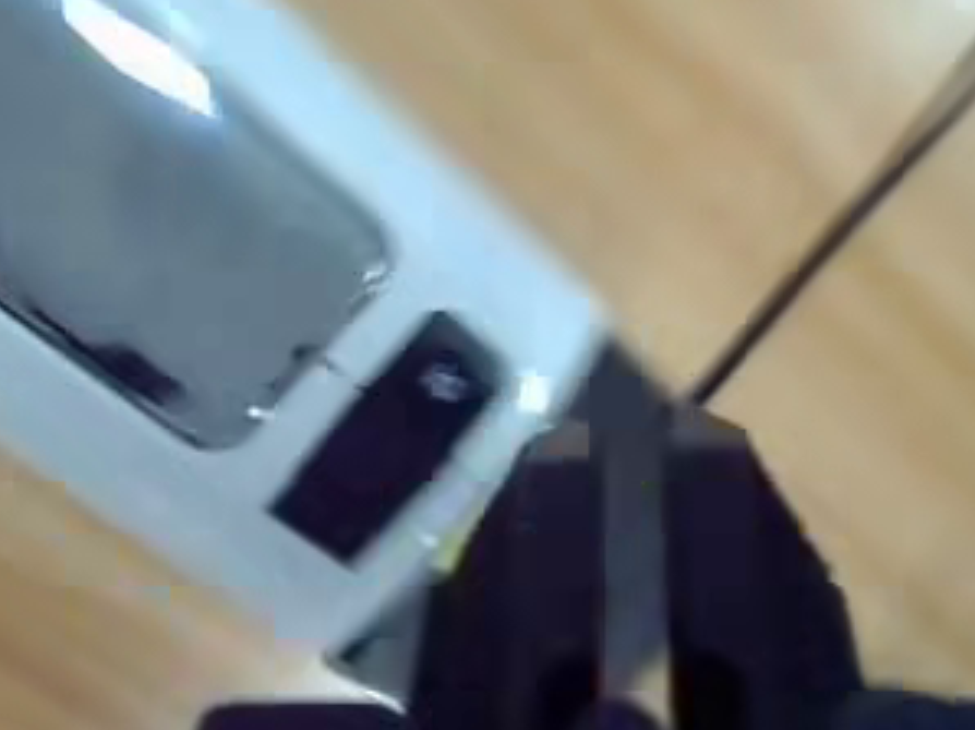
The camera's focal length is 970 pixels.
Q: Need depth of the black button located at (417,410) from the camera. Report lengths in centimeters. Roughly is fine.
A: 17 cm
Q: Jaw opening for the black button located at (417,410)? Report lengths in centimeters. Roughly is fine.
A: 2 cm
